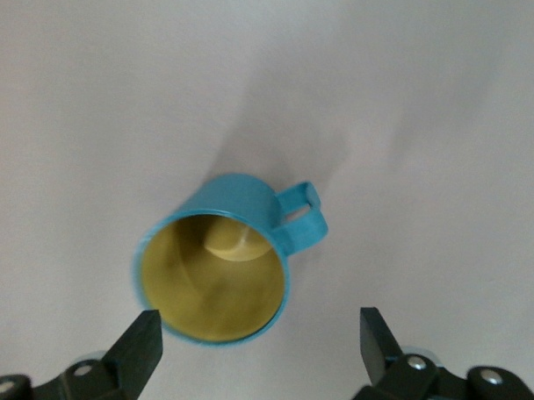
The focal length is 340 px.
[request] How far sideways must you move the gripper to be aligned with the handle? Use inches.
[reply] 0.7 inches to the right.
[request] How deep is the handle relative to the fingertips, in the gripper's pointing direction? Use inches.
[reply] 0.3 inches.
